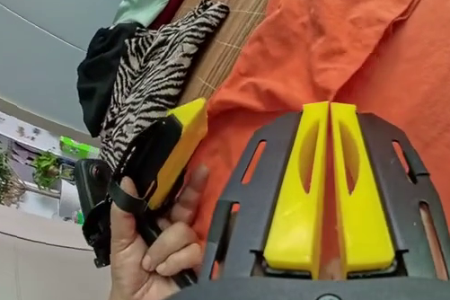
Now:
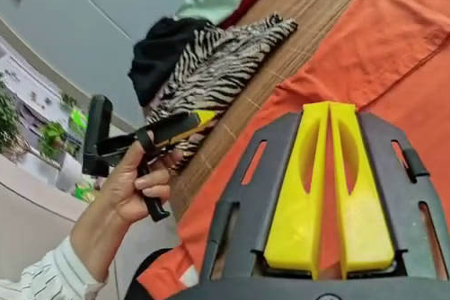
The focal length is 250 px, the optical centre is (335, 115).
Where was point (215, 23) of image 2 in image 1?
[146, 25]
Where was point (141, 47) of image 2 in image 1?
[83, 68]
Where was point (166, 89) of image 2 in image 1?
[109, 115]
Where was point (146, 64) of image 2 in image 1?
[89, 88]
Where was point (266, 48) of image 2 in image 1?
[191, 49]
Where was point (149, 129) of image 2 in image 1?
moved
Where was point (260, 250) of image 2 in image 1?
on the gripper
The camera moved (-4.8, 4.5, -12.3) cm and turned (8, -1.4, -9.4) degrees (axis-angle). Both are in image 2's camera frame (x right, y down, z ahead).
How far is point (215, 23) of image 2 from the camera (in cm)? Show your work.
In image 1: (146, 25)
Lens distortion: too large to triangulate
Depth by eye ≈ 58.6 cm
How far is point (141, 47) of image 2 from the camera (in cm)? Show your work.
In image 1: (83, 68)
Lens distortion: too large to triangulate
Depth by eye ≈ 61.8 cm
